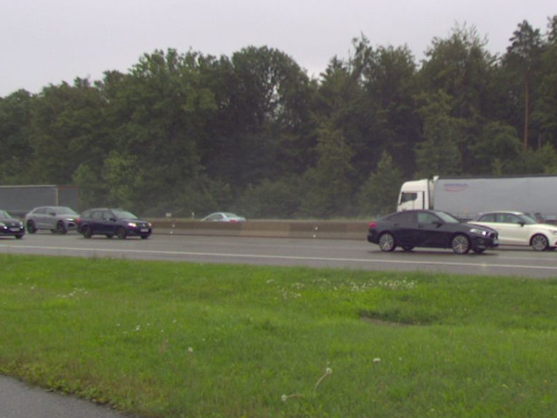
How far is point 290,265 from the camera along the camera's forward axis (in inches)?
710

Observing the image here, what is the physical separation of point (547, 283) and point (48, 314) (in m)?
8.24

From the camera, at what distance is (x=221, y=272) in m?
16.3

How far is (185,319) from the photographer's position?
32.9ft

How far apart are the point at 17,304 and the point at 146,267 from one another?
5887 millimetres

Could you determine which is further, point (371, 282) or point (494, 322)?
point (371, 282)

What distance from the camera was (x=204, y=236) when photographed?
4315cm

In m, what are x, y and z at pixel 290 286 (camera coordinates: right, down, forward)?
(0.27, 1.45, 13.94)

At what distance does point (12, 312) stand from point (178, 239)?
33.1 metres

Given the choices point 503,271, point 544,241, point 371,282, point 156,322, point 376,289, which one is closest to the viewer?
point 156,322

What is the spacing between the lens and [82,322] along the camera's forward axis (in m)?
9.73

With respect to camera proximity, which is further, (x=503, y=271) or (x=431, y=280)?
(x=503, y=271)

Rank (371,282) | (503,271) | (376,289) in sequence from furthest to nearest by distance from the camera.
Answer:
1. (503,271)
2. (371,282)
3. (376,289)

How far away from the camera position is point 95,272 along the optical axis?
703 inches

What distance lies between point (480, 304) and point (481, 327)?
218 cm

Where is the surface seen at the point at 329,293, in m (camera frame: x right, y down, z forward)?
(0.96, 1.50, 13.09)

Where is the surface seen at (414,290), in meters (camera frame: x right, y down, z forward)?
(2.44, 1.41, 12.72)

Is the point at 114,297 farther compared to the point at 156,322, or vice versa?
the point at 114,297

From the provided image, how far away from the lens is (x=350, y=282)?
13.8 m

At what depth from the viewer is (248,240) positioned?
41036 mm

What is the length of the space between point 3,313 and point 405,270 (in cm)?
841

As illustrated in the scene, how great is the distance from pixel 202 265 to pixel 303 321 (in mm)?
7799

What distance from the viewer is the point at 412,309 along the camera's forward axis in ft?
38.0
